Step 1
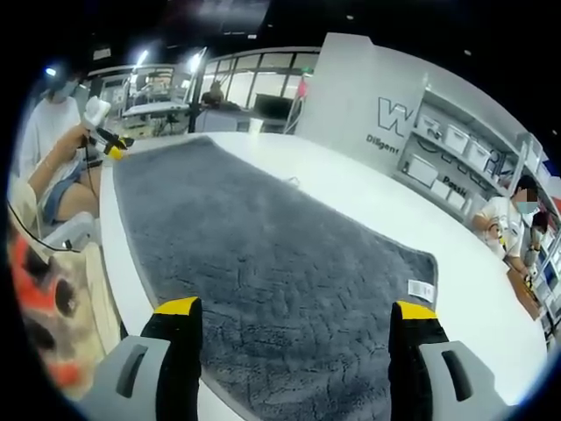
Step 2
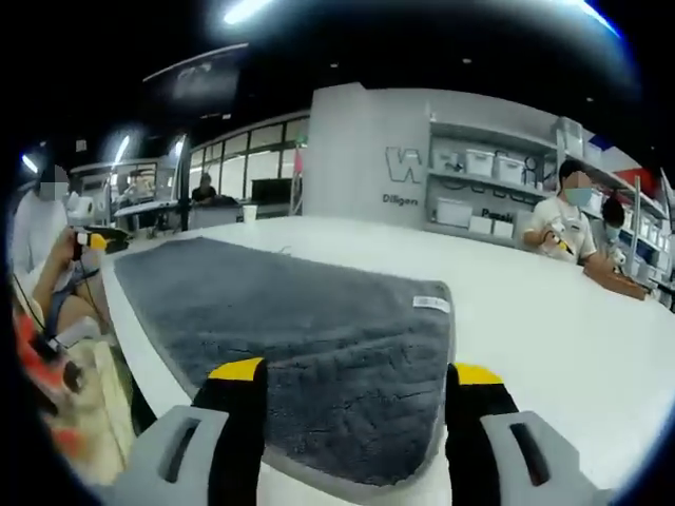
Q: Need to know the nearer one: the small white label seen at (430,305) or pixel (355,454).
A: Pixel (355,454) is closer.
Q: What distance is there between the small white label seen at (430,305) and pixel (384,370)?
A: I get 0.145 meters.
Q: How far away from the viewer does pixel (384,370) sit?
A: It's roughly 0.161 meters from the lens.
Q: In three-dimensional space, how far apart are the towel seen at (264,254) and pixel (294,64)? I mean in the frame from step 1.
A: roughly 4.227 meters
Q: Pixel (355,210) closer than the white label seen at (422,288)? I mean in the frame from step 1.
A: No.
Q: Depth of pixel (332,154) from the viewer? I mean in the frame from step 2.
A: Approximately 2.829 meters.
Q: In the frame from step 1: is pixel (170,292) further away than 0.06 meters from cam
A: Yes.
